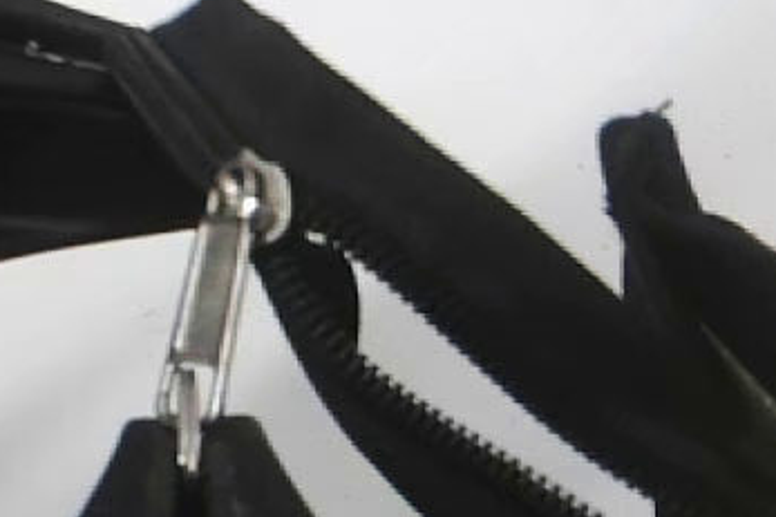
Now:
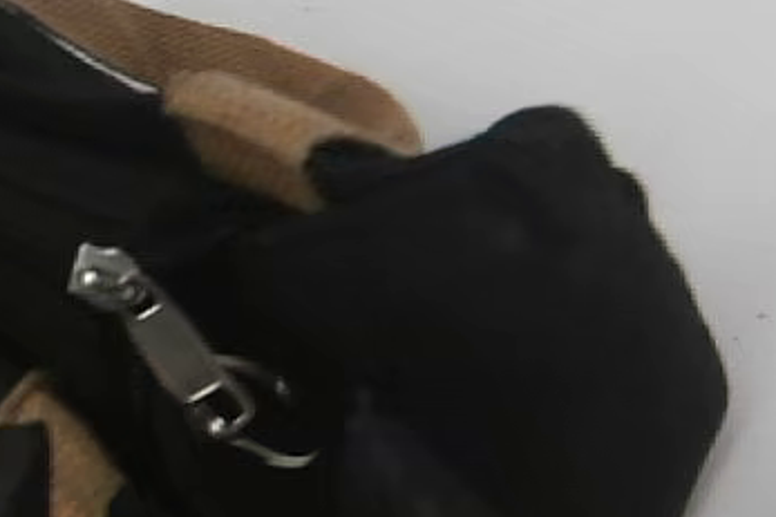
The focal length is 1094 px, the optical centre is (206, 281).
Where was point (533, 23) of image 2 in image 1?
out of view
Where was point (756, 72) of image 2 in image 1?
out of view
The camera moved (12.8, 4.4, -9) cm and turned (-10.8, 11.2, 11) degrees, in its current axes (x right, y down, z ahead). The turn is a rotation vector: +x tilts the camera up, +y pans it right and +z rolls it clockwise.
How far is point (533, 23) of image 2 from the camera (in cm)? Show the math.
Same point in image 1: out of view, so can't triangulate
Depth ≈ 33.1 cm
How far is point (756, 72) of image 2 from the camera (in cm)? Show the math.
Same point in image 1: out of view, so can't triangulate
Depth ≈ 30.2 cm
